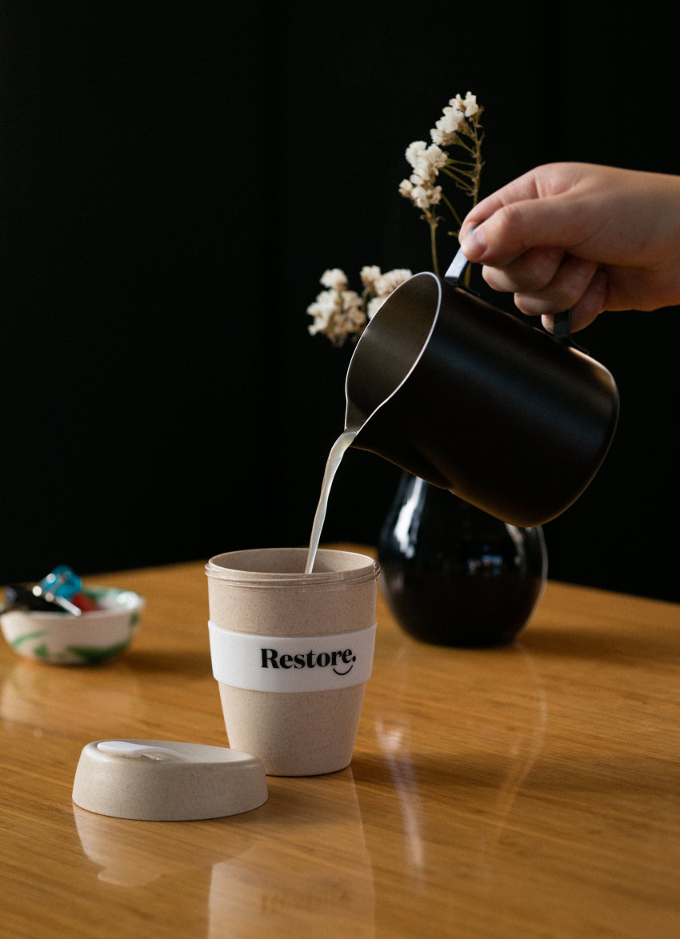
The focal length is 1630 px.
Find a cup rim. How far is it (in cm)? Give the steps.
Position in the image: (286, 565)
Opposite edges: (206, 566), (378, 568)
Size in the image = √((378 − 206)² + (568 − 566)²) = 172 px
Real size ≈ 8.8 cm
Depth = focal length × real size ÷ size in the image = 1630 × 8.8 ÷ 172 = 83.4 cm
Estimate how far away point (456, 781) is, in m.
0.792
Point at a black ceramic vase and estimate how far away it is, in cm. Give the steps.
Position in the image: (458, 568)
Opposite edges: (389, 516), (526, 621)
Size in the image = √((526 − 389)² + (621 − 516)²) = 173 px
Real size ≈ 10.9 cm
Depth = focal length × real size ÷ size in the image = 1630 × 10.9 ÷ 173 = 102.7 cm
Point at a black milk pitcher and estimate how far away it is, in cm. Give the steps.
Position in the image: (480, 400)
Opposite edges: (363, 333), (598, 468)
Size in the image = √((598 − 363)² + (468 − 333)²) = 271 px
Real size ≈ 13.0 cm
Depth = focal length × real size ÷ size in the image = 1630 × 13.0 ÷ 271 = 78.2 cm
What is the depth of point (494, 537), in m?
1.017
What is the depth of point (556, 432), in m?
0.781
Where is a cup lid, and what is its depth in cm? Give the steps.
Position in the image: (166, 781)
Opposite edges: (74, 778), (266, 784)
Size in the image = √((266 − 74)² + (784 − 778)²) = 192 px
Real size ≈ 8.8 cm
Depth = focal length × real size ÷ size in the image = 1630 × 8.8 ÷ 192 = 74.7 cm
